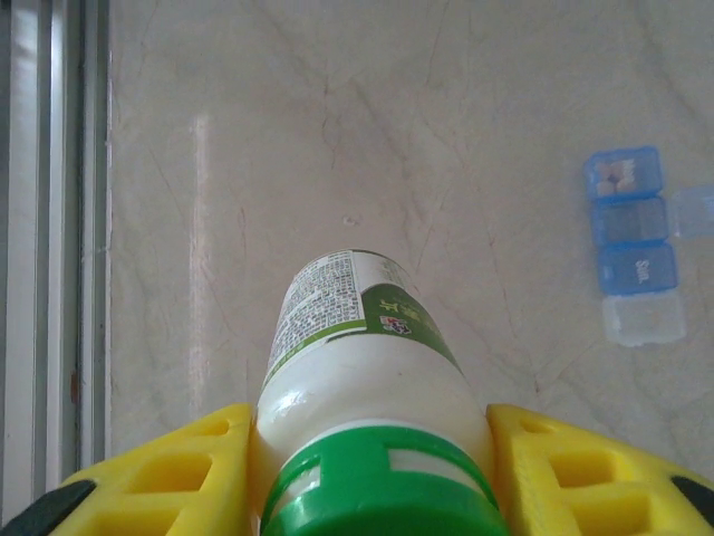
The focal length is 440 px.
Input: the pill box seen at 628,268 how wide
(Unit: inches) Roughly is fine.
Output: 1 inch
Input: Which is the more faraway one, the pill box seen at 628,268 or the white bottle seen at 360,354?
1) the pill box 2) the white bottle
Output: 1
